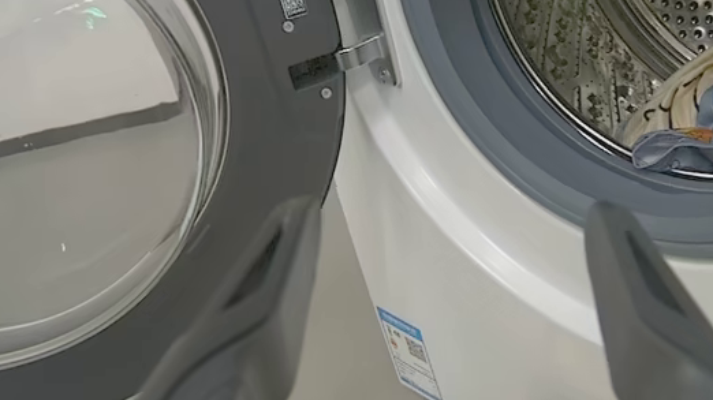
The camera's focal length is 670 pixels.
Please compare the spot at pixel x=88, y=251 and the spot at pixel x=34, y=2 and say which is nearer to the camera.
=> spot at pixel x=34, y=2
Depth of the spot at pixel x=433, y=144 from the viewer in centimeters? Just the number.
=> 49.8
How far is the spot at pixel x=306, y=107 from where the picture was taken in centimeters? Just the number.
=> 47.1
